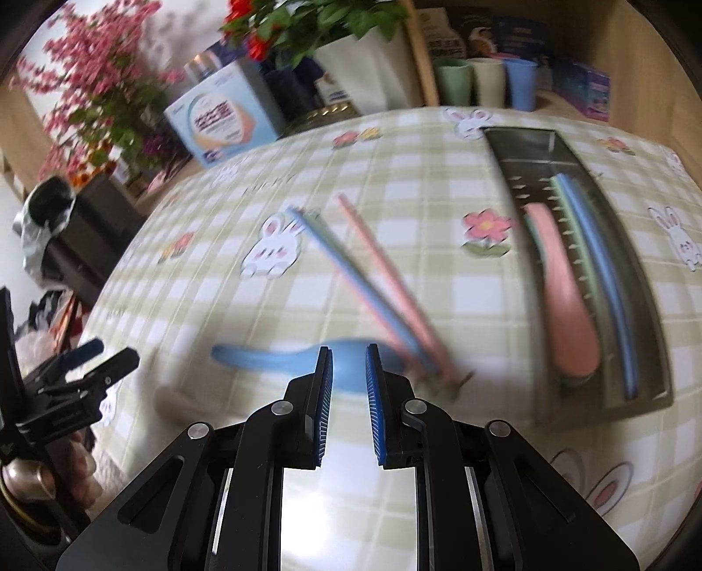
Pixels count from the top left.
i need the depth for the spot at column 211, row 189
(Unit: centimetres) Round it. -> 45 centimetres.
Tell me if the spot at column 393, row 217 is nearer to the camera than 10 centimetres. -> No.
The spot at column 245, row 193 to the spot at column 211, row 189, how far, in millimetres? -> 139 millimetres.
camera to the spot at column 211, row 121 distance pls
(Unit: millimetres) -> 514 millimetres.
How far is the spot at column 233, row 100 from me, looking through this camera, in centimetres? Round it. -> 46 centimetres.
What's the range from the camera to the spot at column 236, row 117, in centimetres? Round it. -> 50 centimetres.
